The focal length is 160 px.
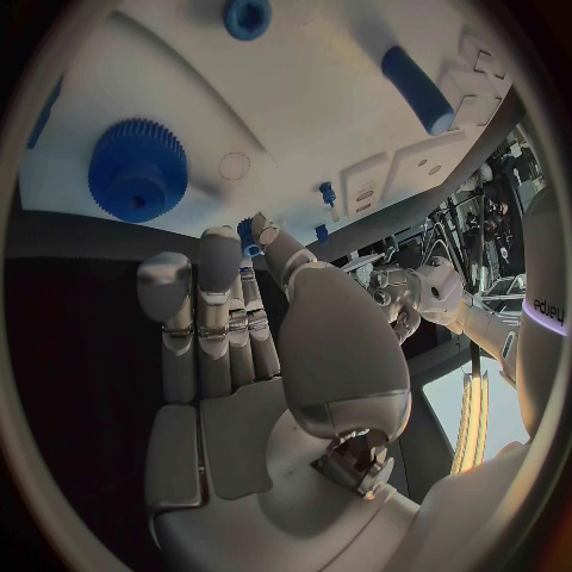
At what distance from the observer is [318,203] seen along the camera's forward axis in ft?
0.62

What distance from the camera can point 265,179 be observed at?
0.12 m

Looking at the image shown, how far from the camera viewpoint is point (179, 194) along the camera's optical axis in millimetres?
85

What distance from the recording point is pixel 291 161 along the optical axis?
0.11m

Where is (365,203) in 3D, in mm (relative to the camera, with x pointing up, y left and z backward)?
(95, -121, -202)

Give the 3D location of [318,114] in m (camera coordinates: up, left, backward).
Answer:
(0.077, -0.021, -0.069)

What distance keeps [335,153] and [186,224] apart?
0.14m

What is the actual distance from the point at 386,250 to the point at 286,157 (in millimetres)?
1628

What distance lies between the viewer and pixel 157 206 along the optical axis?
0.07m

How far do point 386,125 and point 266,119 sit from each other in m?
0.10

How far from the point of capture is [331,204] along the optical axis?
0.508 ft

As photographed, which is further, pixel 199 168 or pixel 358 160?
pixel 358 160

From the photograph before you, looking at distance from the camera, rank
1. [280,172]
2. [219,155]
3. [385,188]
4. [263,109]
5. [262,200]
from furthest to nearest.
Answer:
1. [385,188]
2. [262,200]
3. [280,172]
4. [219,155]
5. [263,109]

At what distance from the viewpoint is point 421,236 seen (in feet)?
3.56

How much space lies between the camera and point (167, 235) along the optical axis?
0.14m

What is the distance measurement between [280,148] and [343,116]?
43 mm

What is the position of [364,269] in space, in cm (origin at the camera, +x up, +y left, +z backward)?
(13.3, -85.5, -153.5)

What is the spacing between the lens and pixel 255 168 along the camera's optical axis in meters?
0.11

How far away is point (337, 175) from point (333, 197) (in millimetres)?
19

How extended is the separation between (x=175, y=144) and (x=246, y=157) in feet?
0.16

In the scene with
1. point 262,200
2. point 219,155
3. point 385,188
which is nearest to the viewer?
point 219,155

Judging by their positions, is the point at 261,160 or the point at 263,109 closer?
the point at 263,109

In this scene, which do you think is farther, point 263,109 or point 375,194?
point 375,194
